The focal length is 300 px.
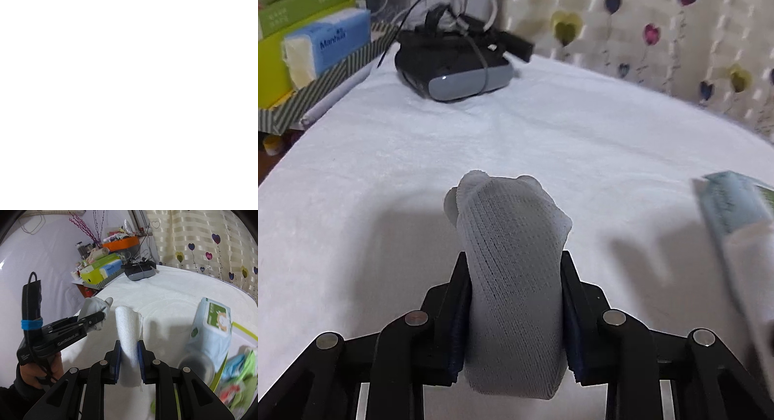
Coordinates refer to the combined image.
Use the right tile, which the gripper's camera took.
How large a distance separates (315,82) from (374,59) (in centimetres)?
13.8

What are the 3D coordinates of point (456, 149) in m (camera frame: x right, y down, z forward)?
(-0.056, -0.056, 0.276)

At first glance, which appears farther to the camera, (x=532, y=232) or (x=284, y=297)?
(x=284, y=297)

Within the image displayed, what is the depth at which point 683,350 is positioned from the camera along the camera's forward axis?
6.8 centimetres

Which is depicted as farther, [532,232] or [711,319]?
[711,319]

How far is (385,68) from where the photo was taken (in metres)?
0.372

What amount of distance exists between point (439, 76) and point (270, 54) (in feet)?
0.797

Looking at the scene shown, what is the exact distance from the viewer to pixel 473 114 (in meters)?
0.317

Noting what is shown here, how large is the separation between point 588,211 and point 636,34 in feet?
1.630

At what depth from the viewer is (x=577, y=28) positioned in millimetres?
513

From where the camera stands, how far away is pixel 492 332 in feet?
0.278

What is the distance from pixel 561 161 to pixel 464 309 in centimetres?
22.3

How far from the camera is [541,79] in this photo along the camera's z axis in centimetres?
40.1

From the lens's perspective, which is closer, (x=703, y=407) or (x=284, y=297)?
(x=703, y=407)

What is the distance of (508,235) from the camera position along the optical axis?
9.2 cm

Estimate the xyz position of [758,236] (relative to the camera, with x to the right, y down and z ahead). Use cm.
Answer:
(20.6, 2.8, 19.6)

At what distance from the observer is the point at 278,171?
0.220 meters
